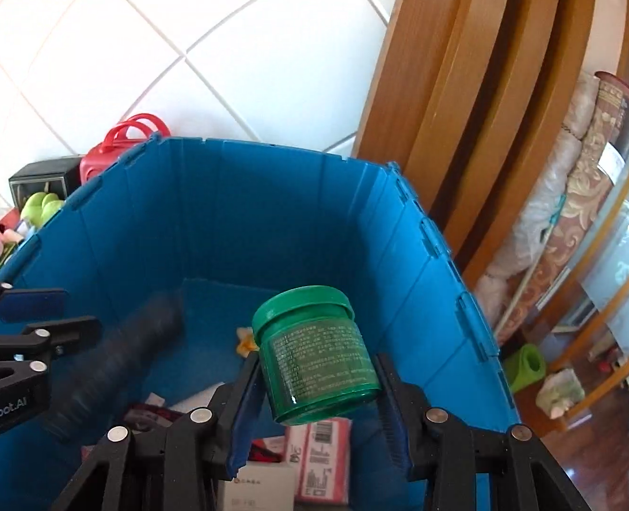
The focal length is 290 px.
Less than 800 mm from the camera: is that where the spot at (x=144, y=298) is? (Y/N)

Y

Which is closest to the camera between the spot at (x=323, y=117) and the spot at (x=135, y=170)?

spot at (x=135, y=170)

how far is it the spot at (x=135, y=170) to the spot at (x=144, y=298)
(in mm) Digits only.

193

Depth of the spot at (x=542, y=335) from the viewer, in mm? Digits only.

919

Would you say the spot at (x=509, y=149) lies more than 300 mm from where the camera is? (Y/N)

Y

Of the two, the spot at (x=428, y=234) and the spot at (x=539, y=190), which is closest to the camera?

spot at (x=428, y=234)

